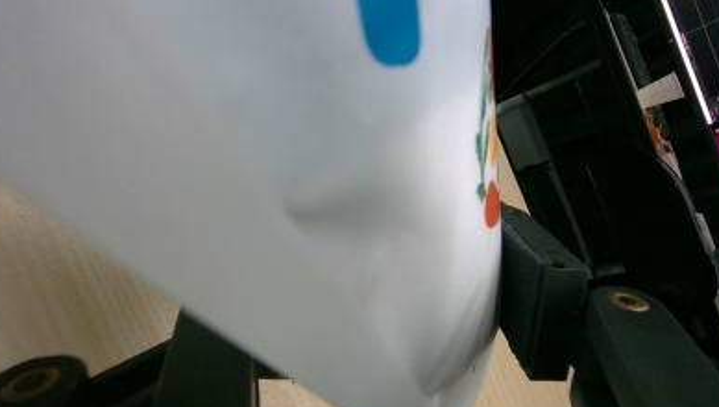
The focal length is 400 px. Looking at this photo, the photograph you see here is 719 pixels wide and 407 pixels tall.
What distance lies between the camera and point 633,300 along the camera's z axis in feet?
0.223

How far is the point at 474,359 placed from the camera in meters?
0.084

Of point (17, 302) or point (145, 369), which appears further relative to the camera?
point (17, 302)

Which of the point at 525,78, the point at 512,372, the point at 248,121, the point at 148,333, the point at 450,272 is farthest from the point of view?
the point at 525,78

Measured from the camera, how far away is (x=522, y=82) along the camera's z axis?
5.310ft

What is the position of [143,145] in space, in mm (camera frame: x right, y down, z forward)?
(-24, -6, 45)

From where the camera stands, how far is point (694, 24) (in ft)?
4.066

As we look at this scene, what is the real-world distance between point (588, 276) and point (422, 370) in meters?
0.035

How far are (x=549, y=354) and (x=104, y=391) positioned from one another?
78 millimetres

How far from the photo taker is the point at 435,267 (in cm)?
7.0

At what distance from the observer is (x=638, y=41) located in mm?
1405

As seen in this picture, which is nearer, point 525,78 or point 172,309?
point 172,309

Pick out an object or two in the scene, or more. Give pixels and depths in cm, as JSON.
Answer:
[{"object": "pouch", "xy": [250, 171], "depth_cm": 5.1}]

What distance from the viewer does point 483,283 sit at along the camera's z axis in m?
0.079

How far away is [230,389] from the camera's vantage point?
53mm

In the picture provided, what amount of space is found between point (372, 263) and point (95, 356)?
0.124m

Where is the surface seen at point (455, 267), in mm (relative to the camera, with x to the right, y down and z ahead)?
(17, 11, 72)
